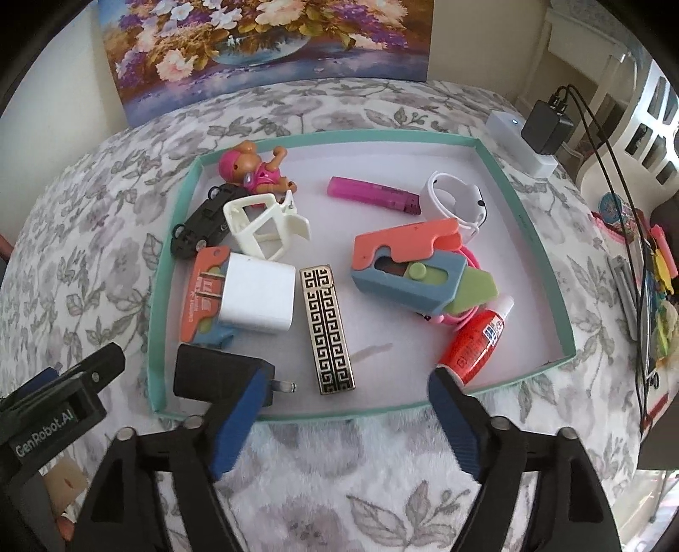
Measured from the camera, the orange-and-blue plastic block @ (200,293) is 15cm away.
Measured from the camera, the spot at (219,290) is 16cm away.
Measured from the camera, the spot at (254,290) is 14cm away.
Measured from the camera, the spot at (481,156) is 22cm away.
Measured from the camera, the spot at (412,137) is 22cm away.
